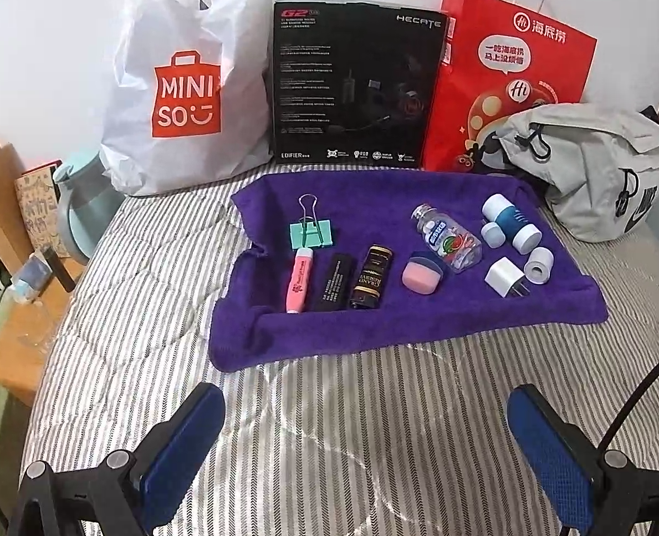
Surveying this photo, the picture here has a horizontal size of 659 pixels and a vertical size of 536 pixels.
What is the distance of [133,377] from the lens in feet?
0.824

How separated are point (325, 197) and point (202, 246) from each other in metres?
0.152

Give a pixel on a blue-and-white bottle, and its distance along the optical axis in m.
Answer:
(510, 223), 0.345 m

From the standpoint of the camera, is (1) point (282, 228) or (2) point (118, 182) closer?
(1) point (282, 228)

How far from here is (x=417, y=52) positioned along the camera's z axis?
1.165 feet

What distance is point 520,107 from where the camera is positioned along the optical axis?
14.63 inches

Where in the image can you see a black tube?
(336, 281)

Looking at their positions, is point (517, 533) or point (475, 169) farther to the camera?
point (475, 169)

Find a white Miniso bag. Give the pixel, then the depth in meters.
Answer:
(189, 92), 0.323 meters

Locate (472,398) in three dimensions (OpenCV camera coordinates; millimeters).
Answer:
(113, 104, 239)

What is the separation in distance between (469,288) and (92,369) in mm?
375

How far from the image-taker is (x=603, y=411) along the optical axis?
215 mm

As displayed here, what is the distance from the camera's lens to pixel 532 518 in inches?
6.43

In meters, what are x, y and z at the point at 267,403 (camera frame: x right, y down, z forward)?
(-0.049, 0.102, 0.242)

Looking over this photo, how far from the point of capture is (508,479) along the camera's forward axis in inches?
7.42

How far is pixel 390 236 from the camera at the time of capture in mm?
364

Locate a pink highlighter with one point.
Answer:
(298,284)

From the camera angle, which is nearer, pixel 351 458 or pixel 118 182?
pixel 351 458

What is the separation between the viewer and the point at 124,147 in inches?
14.63

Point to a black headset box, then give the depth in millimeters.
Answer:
(355,87), 395 millimeters

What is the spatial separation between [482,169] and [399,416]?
382 millimetres

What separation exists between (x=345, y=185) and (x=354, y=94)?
128 millimetres

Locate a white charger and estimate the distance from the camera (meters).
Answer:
(505, 278), 0.294 meters
